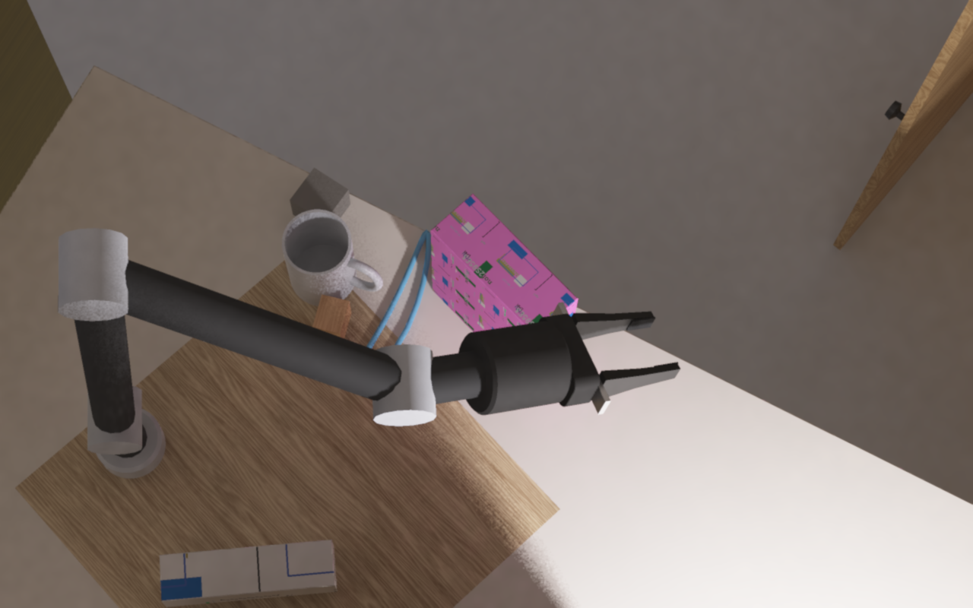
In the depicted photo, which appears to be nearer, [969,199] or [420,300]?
[420,300]

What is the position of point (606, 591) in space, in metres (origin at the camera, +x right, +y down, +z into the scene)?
(0.124, 0.297, 2.039)

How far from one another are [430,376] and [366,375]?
63 mm

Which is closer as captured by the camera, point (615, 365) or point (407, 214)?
point (615, 365)

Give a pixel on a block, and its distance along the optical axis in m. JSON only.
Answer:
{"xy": [320, 195], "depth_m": 2.117}

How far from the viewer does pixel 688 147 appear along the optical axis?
312.1 centimetres

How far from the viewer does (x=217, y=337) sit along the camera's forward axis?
159.1 centimetres

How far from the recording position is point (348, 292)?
212.4 centimetres

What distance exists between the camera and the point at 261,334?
1.606 meters

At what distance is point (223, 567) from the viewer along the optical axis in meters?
2.002

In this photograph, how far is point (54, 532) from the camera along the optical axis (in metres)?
2.048

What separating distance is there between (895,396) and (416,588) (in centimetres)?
120.1

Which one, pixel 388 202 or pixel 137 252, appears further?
pixel 388 202

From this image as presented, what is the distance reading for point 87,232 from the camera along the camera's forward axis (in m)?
1.525

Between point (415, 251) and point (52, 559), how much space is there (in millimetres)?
500

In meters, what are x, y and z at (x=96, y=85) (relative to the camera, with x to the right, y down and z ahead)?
(-0.435, -0.243, 2.200)

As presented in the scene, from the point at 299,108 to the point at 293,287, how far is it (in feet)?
3.475

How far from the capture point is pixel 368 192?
3090mm
